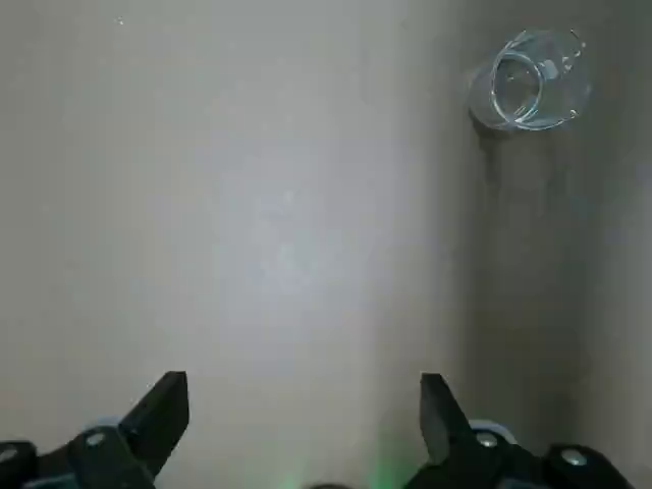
<question>Is the surface at 186,150 at less than 0.27 m from the camera? Answer yes or no.</question>
<answer>no</answer>
<question>Would the surface at 510,52 be farther from the viewpoint than the surface at 572,429? Answer yes or no.</question>
<answer>no</answer>
<question>Could you estimate how far the surface at 143,309 is from the camera?</question>
<answer>around 0.61 m</answer>
<question>what is distance of the surface at 376,216 to the camera</question>
<answer>around 0.54 m</answer>
